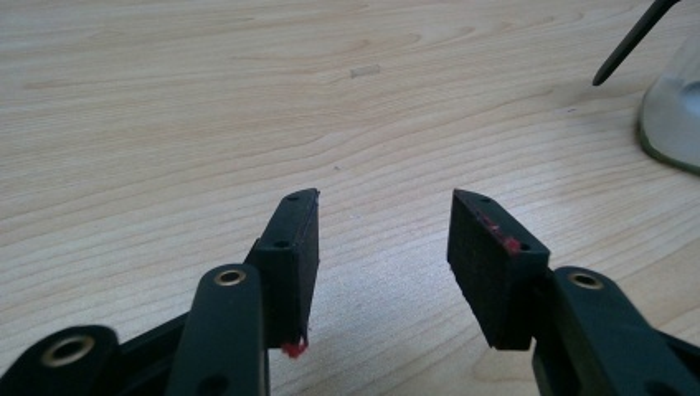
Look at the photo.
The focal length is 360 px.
camera depth of the point at (159, 218) (cm)	15.2
direct distance the point at (205, 142)–the point at (486, 365) (cm)	16.0
sensor-to-point at (73, 114) distance (cm)	19.3
camera depth of the point at (367, 248) (cm)	14.7
the point at (486, 365) camera distance (cm)	12.0
the point at (205, 142) observed depth (cm)	18.4
